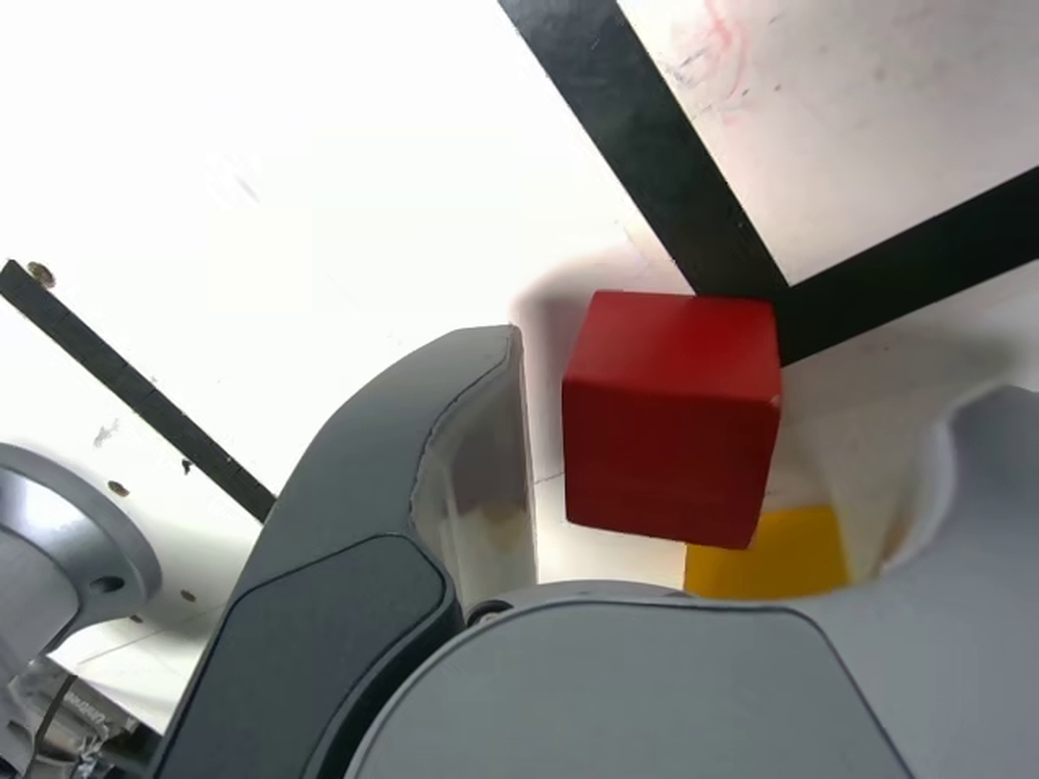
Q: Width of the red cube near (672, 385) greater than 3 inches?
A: No.
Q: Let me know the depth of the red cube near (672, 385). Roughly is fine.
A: I'd estimate 12 centimeters.
